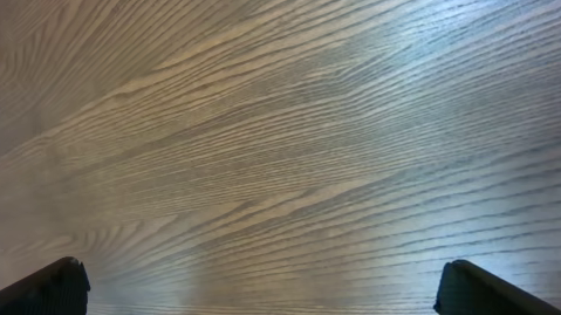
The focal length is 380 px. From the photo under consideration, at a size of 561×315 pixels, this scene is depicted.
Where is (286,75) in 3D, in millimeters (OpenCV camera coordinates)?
(5, -71, 324)

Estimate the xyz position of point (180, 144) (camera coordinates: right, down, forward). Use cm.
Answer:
(-10.9, -1.4, 41.0)

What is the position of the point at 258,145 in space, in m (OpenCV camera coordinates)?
(-0.022, -0.011, 0.361)

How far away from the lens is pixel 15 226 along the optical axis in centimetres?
68.8

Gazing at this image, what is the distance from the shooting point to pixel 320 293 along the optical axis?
1.240 feet

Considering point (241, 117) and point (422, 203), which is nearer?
point (422, 203)

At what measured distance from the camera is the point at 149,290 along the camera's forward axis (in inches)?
20.66

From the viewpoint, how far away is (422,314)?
0.331 m

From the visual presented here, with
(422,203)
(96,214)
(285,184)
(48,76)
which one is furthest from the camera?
(96,214)

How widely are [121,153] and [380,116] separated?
32.7 cm

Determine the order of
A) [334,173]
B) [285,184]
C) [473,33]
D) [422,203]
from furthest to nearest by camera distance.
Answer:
[285,184], [334,173], [422,203], [473,33]

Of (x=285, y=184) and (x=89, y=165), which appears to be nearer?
(x=285, y=184)

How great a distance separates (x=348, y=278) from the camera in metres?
0.356

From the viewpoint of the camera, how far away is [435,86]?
0.271 m

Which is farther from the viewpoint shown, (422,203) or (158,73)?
(158,73)

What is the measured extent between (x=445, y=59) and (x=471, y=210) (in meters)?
0.111

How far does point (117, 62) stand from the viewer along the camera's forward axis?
421 mm

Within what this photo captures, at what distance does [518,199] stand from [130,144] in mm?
394

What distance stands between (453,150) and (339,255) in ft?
0.461

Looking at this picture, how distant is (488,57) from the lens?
0.820 ft

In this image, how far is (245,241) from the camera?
1.333ft

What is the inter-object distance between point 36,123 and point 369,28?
0.509 meters

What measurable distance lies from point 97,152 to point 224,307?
0.841 ft
